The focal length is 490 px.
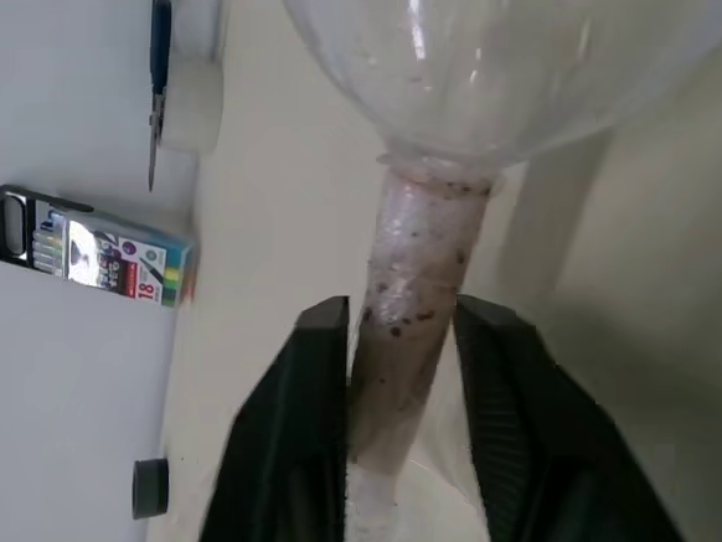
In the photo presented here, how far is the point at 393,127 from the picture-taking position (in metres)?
0.077

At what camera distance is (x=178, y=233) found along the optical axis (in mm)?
515

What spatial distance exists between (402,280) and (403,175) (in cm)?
1.8

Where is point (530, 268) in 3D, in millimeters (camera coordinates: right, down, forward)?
(37, -1, 107)

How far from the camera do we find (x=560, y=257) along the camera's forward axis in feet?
0.330

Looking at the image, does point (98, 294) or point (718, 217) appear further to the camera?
point (98, 294)

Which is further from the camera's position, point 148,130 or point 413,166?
point 148,130

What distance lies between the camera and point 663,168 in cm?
8.2

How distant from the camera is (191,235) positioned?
0.499 meters

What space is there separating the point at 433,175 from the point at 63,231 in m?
0.473

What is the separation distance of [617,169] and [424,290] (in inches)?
1.69

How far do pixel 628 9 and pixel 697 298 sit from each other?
0.045 m

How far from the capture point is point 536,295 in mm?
105

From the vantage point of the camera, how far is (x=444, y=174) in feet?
0.257

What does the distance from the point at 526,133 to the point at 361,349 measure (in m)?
0.046

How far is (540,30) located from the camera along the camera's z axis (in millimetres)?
60

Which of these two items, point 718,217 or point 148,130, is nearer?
point 718,217

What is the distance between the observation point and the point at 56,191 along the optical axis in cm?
45.8

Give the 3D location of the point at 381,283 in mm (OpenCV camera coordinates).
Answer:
(4, 2, 86)

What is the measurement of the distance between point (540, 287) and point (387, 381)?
1.60 inches

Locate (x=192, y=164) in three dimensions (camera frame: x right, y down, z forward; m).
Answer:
(-0.170, -0.108, 0.487)
